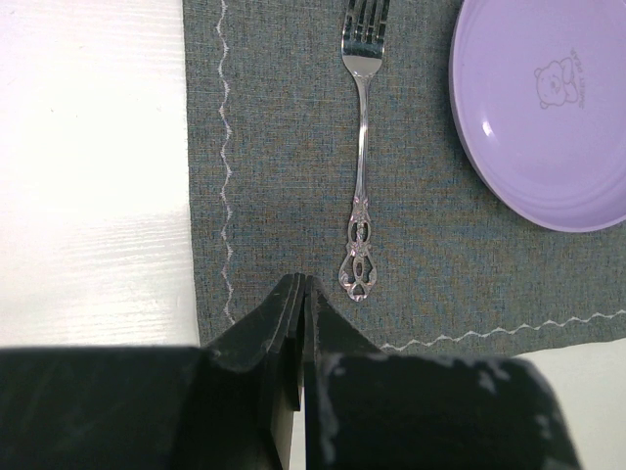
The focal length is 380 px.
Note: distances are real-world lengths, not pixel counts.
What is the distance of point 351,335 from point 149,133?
176 millimetres

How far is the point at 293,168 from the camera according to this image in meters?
0.229

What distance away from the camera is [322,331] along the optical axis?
3.47 inches

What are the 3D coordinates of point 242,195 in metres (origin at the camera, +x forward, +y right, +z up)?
(0.223, -0.044, 0.025)

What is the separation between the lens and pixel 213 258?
0.222 m

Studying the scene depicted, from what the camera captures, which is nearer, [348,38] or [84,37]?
[84,37]

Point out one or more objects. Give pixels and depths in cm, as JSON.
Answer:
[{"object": "lilac plate", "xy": [549, 108], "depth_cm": 26.1}, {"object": "grey placemat", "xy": [283, 146], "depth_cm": 22.6}, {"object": "fork", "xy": [359, 186], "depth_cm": 23.8}]

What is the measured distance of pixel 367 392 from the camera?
3.2cm

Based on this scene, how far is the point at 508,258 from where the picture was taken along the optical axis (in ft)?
0.887

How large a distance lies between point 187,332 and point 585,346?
298 millimetres

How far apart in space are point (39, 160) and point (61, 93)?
0.036 meters

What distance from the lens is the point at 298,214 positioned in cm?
23.2

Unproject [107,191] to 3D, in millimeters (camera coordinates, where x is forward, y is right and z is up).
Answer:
(206, -114, 26)

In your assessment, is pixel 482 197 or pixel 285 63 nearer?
pixel 285 63

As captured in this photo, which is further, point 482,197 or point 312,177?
point 482,197

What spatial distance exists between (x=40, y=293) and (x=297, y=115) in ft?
0.567

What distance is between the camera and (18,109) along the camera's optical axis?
193 mm

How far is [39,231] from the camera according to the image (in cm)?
20.0
